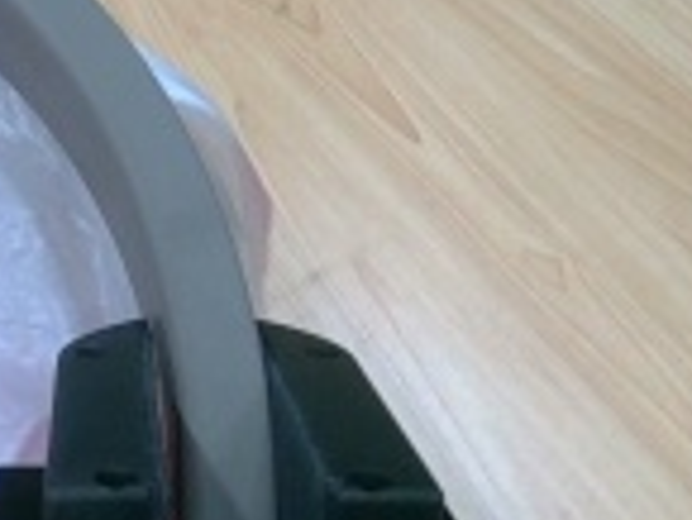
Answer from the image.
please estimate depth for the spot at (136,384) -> approx. 86 millimetres
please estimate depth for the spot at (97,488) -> approx. 71 millimetres
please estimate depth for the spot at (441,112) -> approx. 454 millimetres
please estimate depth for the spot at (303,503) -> approx. 79 millimetres
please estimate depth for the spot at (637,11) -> approx. 494 millimetres
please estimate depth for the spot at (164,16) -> approx. 472 millimetres
